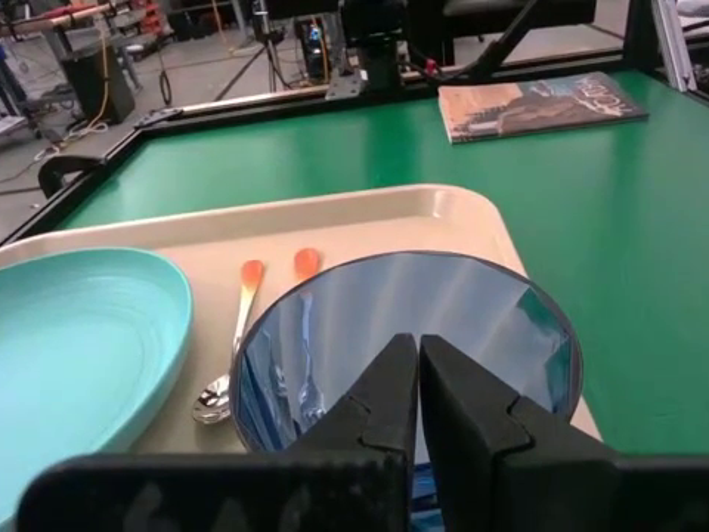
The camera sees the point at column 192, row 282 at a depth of 45 cm.
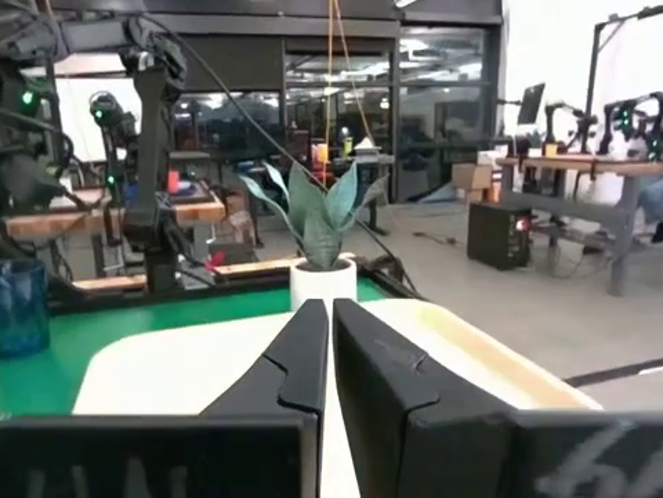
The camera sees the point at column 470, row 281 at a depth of 339 cm.
